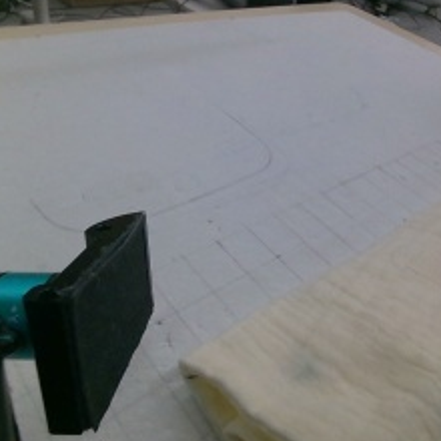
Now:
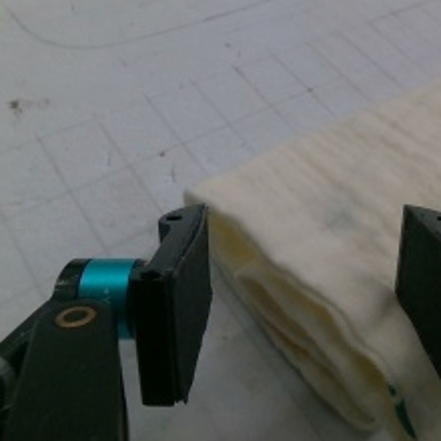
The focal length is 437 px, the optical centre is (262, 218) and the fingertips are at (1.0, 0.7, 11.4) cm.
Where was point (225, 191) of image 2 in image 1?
[210, 357]
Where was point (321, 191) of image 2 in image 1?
[289, 349]
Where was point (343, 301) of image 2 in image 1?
out of view
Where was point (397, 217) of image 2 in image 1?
[351, 366]
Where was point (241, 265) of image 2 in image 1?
[228, 422]
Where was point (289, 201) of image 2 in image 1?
[263, 360]
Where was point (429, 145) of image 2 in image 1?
[372, 304]
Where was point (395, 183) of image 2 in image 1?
[347, 337]
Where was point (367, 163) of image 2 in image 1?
[324, 322]
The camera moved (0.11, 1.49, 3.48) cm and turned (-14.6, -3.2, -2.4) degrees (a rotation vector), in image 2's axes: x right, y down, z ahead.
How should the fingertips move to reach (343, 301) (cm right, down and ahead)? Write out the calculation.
Same point in image 1: out of view, so can't triangulate
Depth by eye ≈ 8.8 cm
Right of the camera = (x - centre x) · depth / focal length = (343 - 262) · 8.8 / 437 = 1.6 cm
Down from the camera = (y - centre y) · depth / focal length = (301 - 218) · 8.8 / 437 = 1.7 cm
From the fingertips = (right, down, depth) - fingertips = (1.6, 1.7, 8.8) - (1.0, 0.7, 11.4) = (0.6, 1.0, -2.6) cm
Between the fingers? maybe
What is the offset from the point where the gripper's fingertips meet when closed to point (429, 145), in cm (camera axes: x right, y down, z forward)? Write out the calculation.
Same point in image 1: (372, 304)
Lens distortion: small
With the camera's turn undone = (372, 304) rotated by (14.6, 3.2, 2.4) degrees = (395, 197)
Disparity in y = 197 - 145 = 52 px
Pixels from centre = 197 - 218 = -21 px
Depth = (focal length · move down - pixels from centre · move ahead) / disparity = (437 · 1.49 - (-21) · 3.48) / 52 = (651.13 - (-73.08)) / 52 = 724.21 / 52 = 13.9 cm
Right of the camera = (x - centre x) · depth / focal length = (429 - 262) · 13.9 / 437 = 5.3 cm
Down from the camera = (y - centre y) · depth / focal length = (145 - 218) · 13.9 / 437 = -2.3 cm
From the fingertips = (right, down, depth) - fingertips = (5.3, -2.3, 13.9) - (1.0, 0.7, 11.4) = (4.3, -3.0, 2.5) cm
Between the fingers? no
